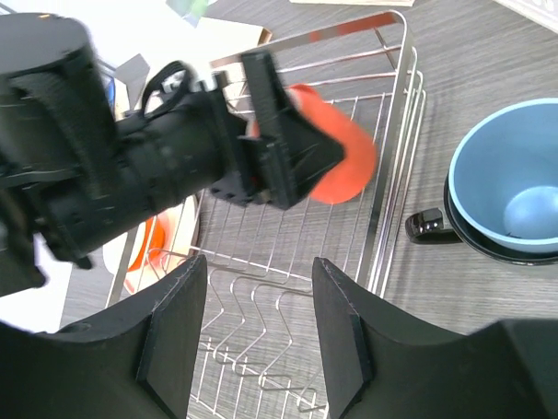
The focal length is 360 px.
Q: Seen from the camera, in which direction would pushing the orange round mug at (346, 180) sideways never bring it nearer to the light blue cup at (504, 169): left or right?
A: Left
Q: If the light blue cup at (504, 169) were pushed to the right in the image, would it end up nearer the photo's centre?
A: No
